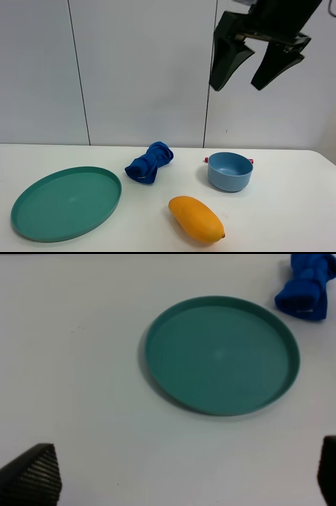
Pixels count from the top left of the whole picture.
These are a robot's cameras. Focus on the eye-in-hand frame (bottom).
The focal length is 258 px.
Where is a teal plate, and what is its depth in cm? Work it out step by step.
Position in the image: (223, 354)
Endpoints: (145, 356), (299, 356)
Apparent size = 299 - 145 = 154 px
Real size ≈ 23.6 cm
Distance = focal length × real size / apparent size = 258 × 23.6 / 154 = 39.5 cm
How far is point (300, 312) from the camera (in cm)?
48.0
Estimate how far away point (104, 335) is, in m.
0.46
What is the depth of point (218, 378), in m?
0.39
